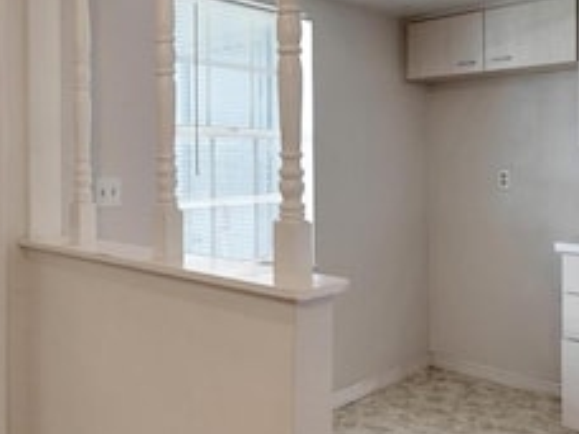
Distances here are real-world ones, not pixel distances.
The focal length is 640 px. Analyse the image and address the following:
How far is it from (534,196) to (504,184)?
19 centimetres

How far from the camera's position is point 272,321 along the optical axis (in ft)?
4.59

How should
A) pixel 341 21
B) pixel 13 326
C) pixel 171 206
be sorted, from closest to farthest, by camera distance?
pixel 171 206 < pixel 13 326 < pixel 341 21

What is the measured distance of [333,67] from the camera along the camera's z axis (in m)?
3.57

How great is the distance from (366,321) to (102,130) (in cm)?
201

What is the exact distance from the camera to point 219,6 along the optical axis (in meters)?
3.03

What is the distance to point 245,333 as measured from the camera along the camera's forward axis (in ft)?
4.80

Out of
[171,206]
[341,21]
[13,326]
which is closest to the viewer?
[171,206]

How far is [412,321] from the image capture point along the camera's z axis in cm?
424

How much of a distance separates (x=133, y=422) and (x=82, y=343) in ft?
1.02

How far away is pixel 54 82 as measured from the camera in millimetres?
2152

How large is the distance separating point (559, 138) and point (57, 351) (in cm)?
303

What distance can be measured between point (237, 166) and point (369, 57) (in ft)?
3.87

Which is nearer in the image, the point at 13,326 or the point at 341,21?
the point at 13,326

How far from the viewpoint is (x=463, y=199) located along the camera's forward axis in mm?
4227

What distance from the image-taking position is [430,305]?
14.4 ft

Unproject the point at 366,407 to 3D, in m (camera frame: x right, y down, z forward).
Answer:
(0.38, 1.00, 3.67)

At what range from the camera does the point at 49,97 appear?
2.14m

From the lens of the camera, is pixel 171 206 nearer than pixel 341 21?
Yes

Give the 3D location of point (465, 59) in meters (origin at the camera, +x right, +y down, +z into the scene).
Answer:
(0.99, -0.93, 3.84)

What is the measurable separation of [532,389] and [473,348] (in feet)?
1.24

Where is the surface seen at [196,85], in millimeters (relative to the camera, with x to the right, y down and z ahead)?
(-448, -625, 2924)
